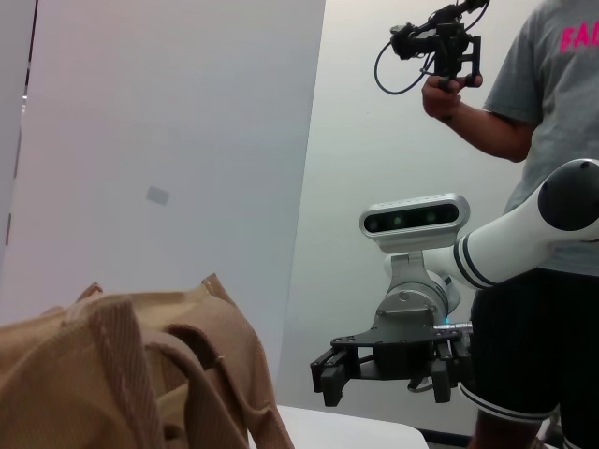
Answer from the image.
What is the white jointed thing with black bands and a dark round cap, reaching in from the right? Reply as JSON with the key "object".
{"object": "robot arm"}

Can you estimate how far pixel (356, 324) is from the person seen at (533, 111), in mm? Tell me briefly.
I'd say 1181 mm.

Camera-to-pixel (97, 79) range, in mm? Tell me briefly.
843 mm or so.

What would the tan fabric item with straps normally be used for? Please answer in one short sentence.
It looks like a bag, which is normally used for carrying things.

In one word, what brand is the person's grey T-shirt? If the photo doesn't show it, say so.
Unknown

